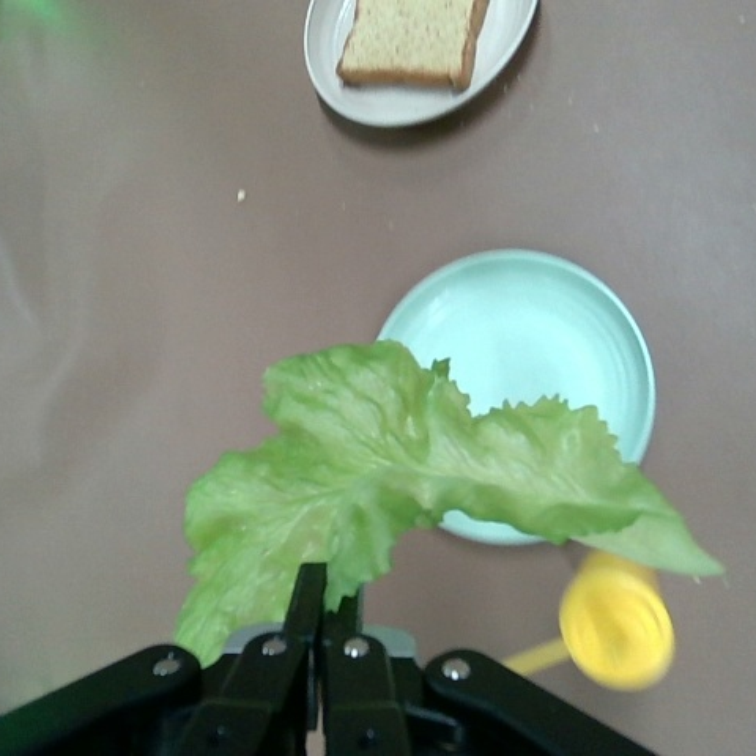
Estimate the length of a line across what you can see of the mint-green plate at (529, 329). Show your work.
Real size ≈ 18.1 cm
Edge pixels: (402, 299), (653, 377)
Size in the image = √((653 - 402)² + (377 - 299)²) = 263 px
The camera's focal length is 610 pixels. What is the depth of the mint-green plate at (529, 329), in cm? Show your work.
Depth = focal length × real size / size in the image = 610 × 18.1 / 263 = 42.0 cm
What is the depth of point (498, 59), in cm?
46.3
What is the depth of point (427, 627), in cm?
44.5
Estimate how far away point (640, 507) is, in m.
0.156
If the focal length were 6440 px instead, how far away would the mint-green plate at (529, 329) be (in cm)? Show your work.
Depth = focal length × real size / size in the image = 6440 × 18.1 / 263 = 443.2 cm
